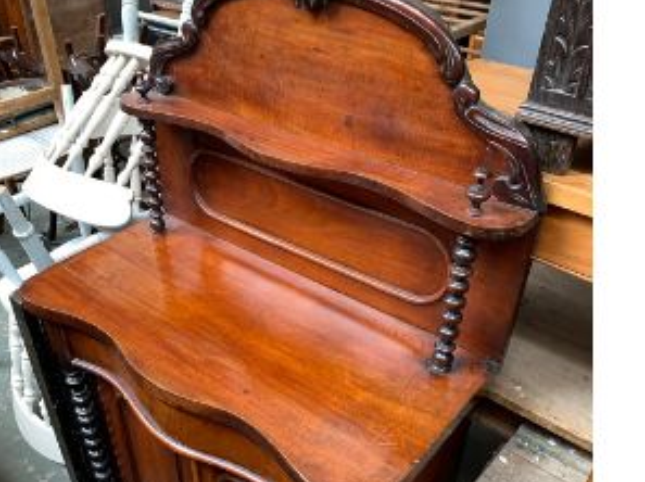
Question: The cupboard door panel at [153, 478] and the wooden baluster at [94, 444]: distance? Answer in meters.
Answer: 0.182 m.

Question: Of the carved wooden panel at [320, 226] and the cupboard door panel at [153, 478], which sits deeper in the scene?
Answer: The cupboard door panel.

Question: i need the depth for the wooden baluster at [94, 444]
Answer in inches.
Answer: 74.6 in.

